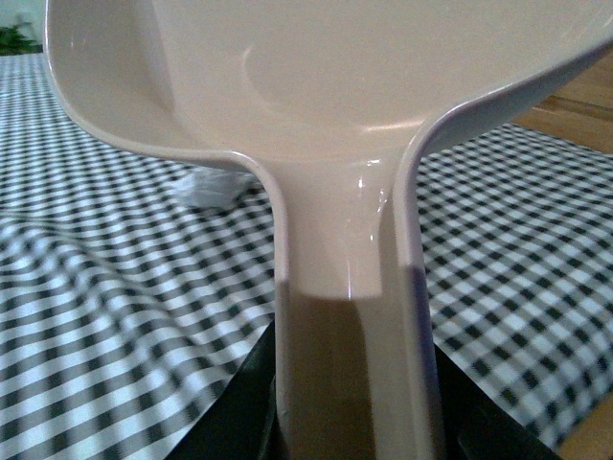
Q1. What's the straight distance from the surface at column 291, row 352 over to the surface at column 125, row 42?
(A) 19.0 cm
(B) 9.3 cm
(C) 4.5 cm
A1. A

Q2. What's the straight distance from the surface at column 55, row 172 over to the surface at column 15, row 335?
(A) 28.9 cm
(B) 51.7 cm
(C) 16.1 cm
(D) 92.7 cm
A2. A

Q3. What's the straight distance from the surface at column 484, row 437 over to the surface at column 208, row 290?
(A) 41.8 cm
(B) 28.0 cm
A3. B

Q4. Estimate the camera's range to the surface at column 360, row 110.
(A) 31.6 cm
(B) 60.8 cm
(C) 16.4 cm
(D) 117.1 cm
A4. C

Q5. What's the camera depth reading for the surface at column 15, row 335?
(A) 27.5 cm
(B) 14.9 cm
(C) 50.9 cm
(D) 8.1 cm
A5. A

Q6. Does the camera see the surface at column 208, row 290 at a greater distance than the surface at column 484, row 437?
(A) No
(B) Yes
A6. B

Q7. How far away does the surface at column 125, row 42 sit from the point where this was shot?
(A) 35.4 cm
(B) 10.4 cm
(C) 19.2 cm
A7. C

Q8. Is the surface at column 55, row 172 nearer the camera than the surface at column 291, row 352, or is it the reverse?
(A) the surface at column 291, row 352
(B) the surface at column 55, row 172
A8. A

